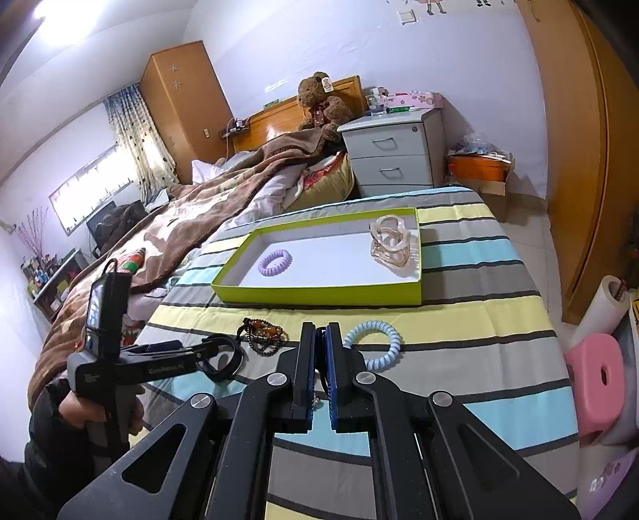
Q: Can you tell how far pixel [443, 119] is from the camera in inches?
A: 40.6
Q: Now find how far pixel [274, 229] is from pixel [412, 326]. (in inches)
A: 11.4
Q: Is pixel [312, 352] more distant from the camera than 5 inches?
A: No
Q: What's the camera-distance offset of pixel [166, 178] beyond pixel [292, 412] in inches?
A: 88.7
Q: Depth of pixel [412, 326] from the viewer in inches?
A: 8.5
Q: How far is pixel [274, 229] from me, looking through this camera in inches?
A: 16.5
